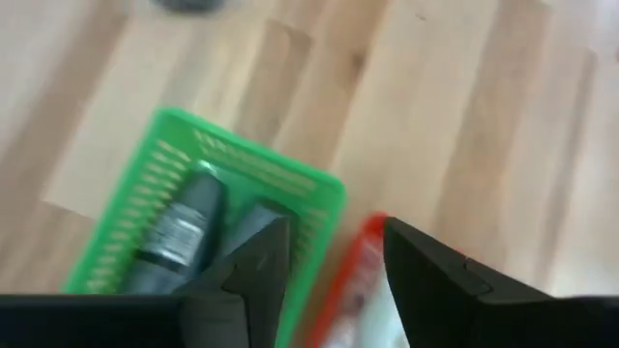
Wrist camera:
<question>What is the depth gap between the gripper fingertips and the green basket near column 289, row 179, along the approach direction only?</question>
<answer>8.4 cm</answer>
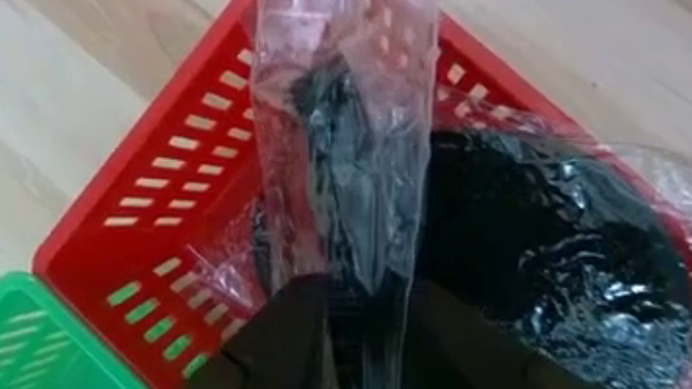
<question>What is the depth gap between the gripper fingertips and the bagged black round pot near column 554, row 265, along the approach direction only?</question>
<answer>2.8 cm</answer>
